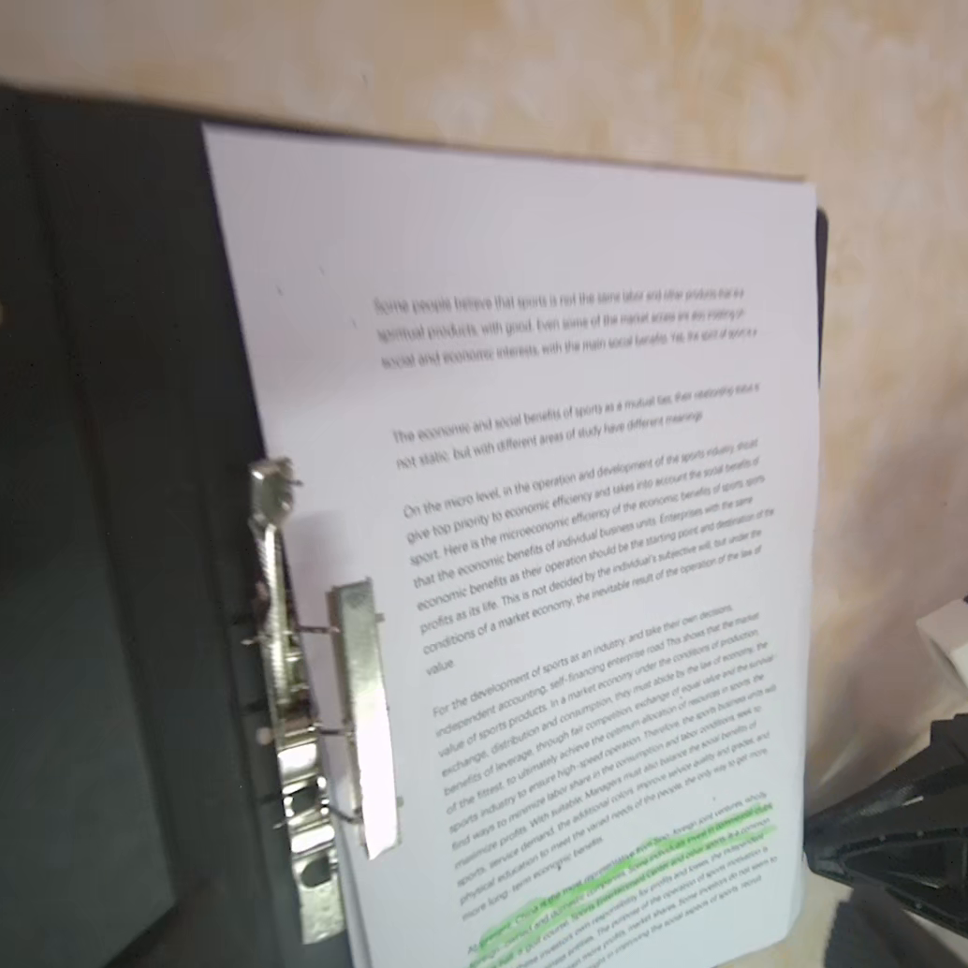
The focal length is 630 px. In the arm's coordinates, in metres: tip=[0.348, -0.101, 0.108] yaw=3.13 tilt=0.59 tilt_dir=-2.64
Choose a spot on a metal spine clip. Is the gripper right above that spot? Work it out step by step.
Metal spine clip: at (295, 723)
Spot straight below the gripper: (370, 723)
Offset right in the image ~ -0.014 m
Offset up in the image ~ -0.005 m
Image right, in the arm's axes = (cos(yaw), sin(yaw)) = (cos(3.13), sin(3.13)) = (-1.000, 0.012)
Image up, in the arm's axes = (-sin(yaw), cos(yaw)) = (-0.012, -1.000)
Move = offset right * image right + offset up * image up = -0.014 * (-1.000, 0.012) + (-0.005) * (-0.012, -1.000) = (0.014, 0.005) m
Goal = tip + move = (0.348, -0.101) + (0.014, 0.005) = (0.362, -0.096) m
Distance to move = sqrt(0.014**2 + 0.005**2) = 0.015 m
Lined up (within 0.02 m)? 0.015 < 0.02, so yes
